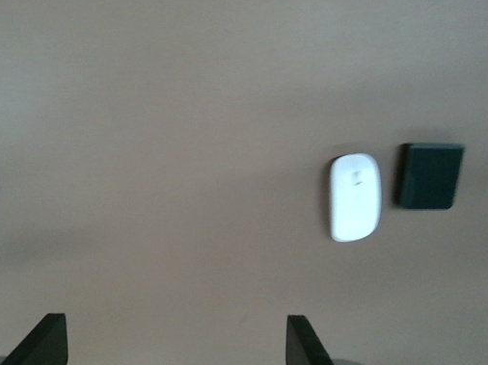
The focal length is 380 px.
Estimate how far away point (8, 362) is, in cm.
11.6
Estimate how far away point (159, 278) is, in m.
0.48
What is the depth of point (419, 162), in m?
0.46
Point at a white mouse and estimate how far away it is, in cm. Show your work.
Pixel: (354, 174)
Endpoints: (355, 154), (355, 240)
Span in the image = 240 - 154 = 86 px
Actual span ≈ 11.0 cm
Distance from the camera = focal length * actual span / span in the image = 380 * 11.0 / 86 = 48.6 cm
